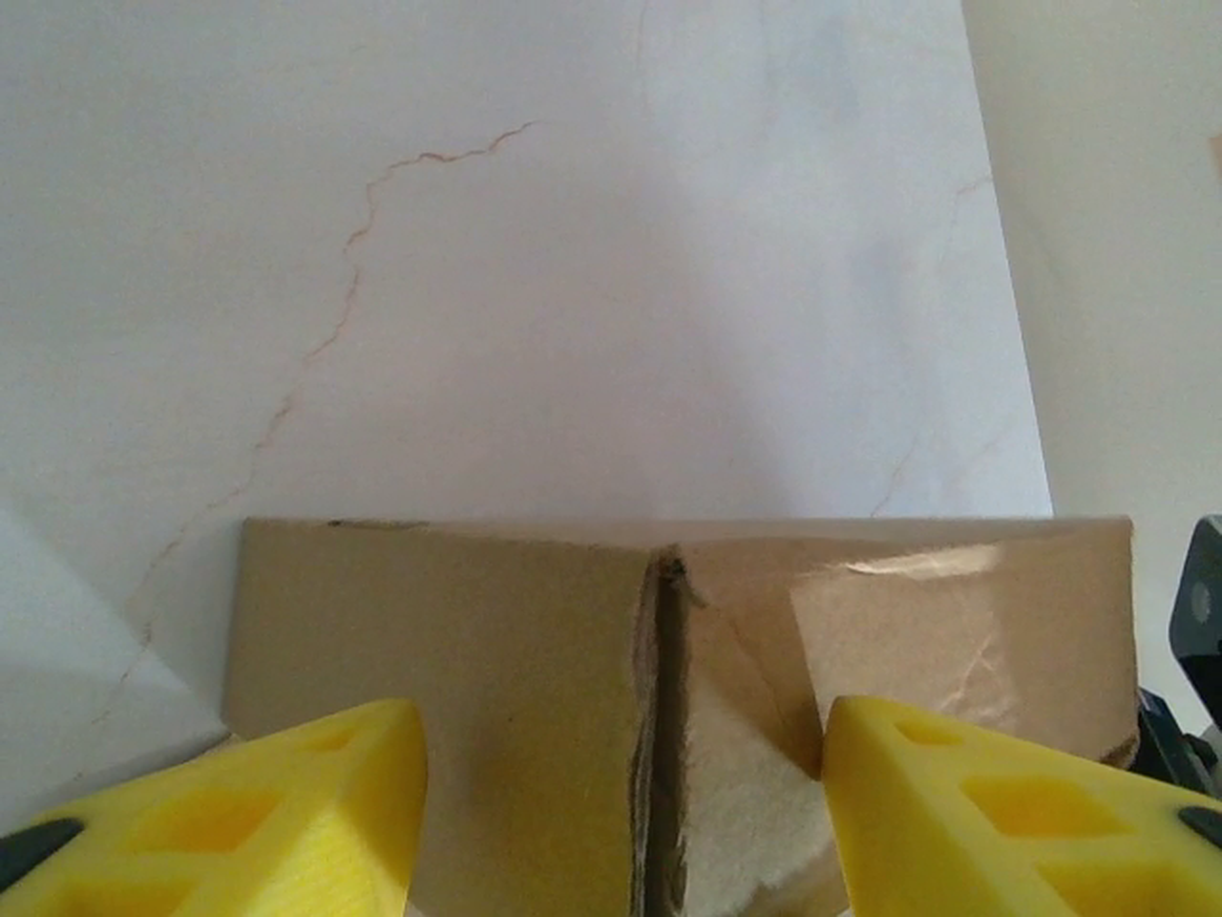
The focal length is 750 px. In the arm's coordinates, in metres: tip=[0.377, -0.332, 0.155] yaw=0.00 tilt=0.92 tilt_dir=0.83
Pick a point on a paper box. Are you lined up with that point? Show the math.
Paper box: pixel (478, 650)
Spot straight below the gripper: (624, 737)
Gap right in the image ≈ -0.010 m
Gap up in the image ≈ 0.010 m
Image right, in the arm's axes = (cos(yaw), sin(yaw)) = (cos(0.00), sin(0.00)) = (1.000, 0.000)
Image up, in the arm's axes = (-sin(yaw), cos(yaw)) = (0.000, 1.000)
Move = gap right * image right + gap up * image up = -0.010 * (1.000, 0.000) + 0.010 * (0.000, 1.000) = (-0.010, 0.010) m
Target = tip + move = (0.377, -0.332) + (-0.010, 0.010) = (0.367, -0.322) m
Length of the move = sqrt((-0.010)^2 + 0.010^2) = 0.014 m
Lined up (within 0.02 m)? 0.014 < 0.02, so yes
